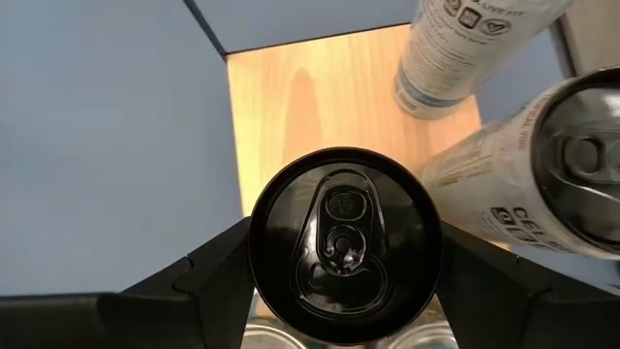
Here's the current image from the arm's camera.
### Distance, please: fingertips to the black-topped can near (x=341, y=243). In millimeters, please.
16

